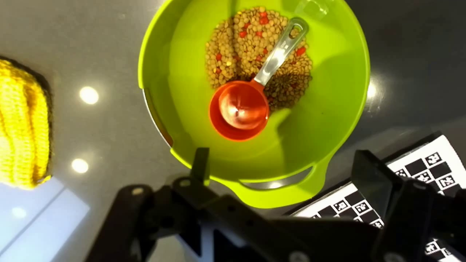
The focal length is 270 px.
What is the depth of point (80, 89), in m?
0.326
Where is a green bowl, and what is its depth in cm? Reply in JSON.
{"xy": [328, 120], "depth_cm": 25.7}
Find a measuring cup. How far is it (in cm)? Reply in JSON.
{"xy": [238, 109], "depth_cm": 27.2}
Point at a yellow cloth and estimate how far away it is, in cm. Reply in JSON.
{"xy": [23, 123], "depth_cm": 32.8}
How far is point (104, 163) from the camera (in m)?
0.370
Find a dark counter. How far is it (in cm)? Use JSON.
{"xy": [119, 54], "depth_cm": 30.4}
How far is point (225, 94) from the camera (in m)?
0.272
